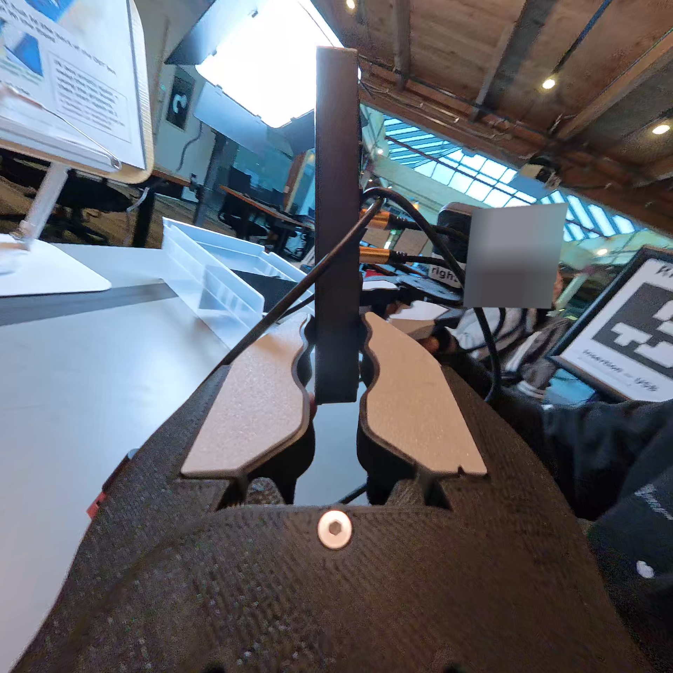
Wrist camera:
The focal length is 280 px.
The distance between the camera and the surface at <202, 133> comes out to 193.3 in.
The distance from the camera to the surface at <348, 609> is 1.6 in.
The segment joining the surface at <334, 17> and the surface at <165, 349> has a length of 228.1 in.
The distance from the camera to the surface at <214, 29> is 18.2 in.
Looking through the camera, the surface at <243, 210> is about 137.4 in away.
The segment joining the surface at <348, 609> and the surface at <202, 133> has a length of 254.8 in.
